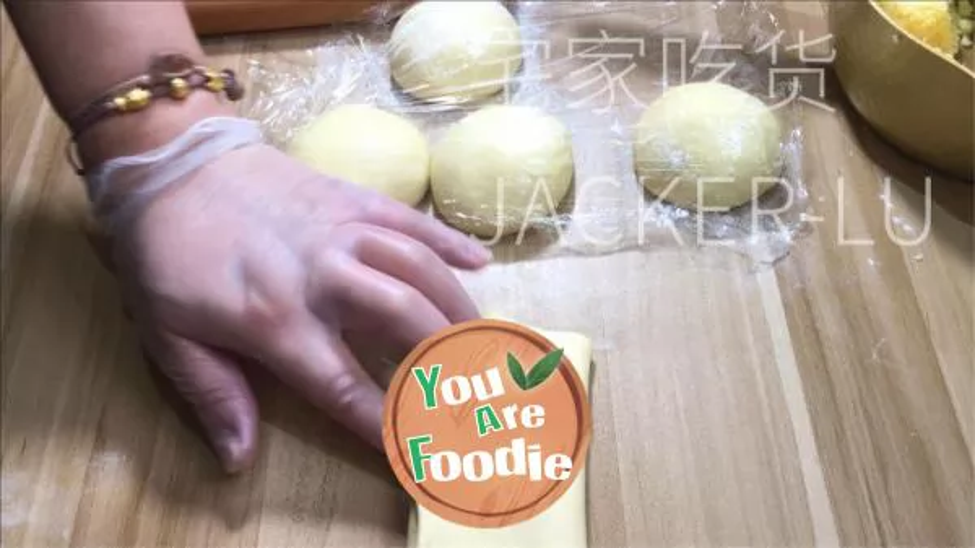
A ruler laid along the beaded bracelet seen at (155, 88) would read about 6.3 cm.
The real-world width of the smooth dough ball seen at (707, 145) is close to 5.9 cm.
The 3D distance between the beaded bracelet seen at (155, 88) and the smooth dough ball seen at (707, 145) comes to 21.9 cm.
